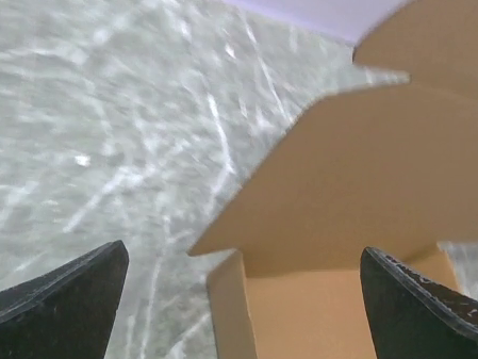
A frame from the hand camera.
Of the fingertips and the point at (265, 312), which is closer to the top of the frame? the fingertips
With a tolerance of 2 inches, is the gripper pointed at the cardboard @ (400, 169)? no
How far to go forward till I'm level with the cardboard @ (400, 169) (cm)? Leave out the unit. 11.3
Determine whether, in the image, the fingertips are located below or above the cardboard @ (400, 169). below
